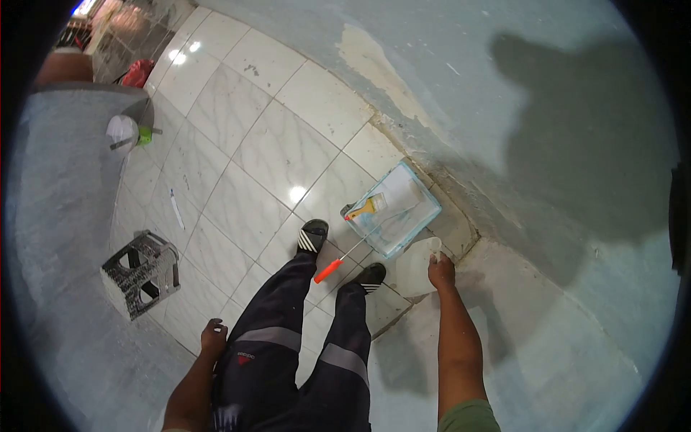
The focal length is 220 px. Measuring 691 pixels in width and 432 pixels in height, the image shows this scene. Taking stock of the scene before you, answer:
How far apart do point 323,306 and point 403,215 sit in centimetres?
65.2

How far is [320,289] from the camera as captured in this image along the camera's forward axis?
3.601 ft

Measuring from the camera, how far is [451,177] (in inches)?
33.47

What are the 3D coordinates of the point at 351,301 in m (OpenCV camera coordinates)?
(0.016, 0.350, 0.888)

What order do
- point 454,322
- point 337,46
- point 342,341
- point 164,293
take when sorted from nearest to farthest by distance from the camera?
point 454,322, point 337,46, point 342,341, point 164,293

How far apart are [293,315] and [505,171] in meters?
0.74

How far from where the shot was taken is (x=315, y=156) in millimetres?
924

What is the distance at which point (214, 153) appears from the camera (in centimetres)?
92.4

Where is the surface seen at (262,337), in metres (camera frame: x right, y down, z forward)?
(-0.229, 0.324, 0.509)

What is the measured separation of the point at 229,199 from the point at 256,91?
21.15 inches

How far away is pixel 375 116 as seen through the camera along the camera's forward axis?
86.7 centimetres

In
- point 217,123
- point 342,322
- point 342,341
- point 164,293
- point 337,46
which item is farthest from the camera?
point 164,293

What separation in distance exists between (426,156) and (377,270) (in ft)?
1.89

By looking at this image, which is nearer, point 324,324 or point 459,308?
point 459,308

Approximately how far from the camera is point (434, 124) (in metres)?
0.55

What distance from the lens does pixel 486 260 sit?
2.972 ft

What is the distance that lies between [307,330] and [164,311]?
4.030ft

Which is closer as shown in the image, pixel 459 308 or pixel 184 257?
pixel 459 308

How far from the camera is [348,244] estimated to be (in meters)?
1.01

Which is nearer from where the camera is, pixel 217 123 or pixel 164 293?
pixel 217 123

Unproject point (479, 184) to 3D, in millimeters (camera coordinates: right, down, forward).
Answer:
(442, -113, 641)

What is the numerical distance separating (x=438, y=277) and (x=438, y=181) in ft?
1.68

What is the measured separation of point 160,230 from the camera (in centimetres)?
103.1
